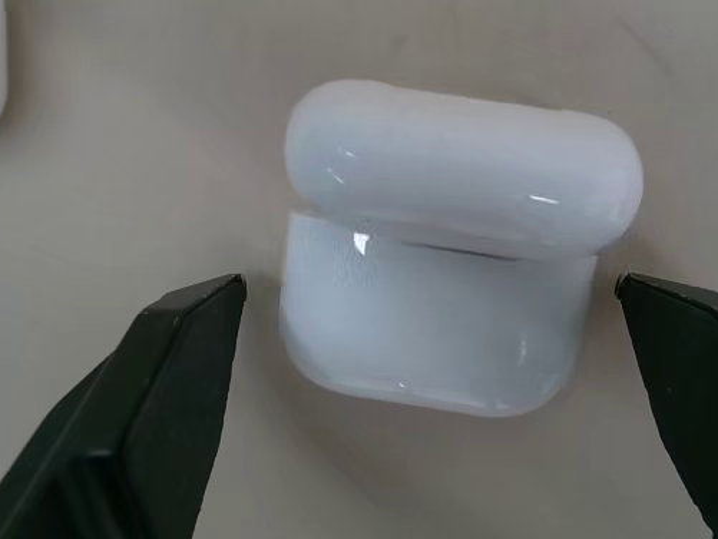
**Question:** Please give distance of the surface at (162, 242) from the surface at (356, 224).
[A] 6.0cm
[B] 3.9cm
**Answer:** B

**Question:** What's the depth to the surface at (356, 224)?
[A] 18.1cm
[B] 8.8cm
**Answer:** B

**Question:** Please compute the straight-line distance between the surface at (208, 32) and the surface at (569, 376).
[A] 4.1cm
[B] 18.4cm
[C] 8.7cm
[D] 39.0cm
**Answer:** C

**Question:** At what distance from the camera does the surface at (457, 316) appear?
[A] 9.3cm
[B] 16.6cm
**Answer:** A

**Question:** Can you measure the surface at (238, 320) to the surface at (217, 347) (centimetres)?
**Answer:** 1.2cm

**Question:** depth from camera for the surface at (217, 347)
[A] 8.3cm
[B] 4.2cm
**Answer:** A

